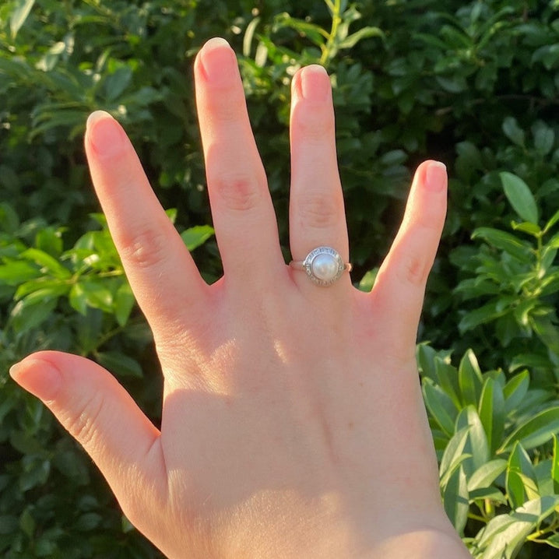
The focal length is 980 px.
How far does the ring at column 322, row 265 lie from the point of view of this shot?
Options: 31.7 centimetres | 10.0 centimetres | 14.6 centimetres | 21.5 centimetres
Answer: 31.7 centimetres
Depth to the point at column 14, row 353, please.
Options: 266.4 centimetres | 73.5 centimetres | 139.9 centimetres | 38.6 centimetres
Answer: 38.6 centimetres
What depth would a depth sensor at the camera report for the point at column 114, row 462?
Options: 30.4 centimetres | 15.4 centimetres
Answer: 30.4 centimetres
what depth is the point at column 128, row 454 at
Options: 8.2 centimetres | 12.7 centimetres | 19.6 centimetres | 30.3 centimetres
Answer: 30.3 centimetres
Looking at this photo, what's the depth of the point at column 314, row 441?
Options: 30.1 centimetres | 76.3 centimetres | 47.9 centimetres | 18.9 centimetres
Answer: 30.1 centimetres
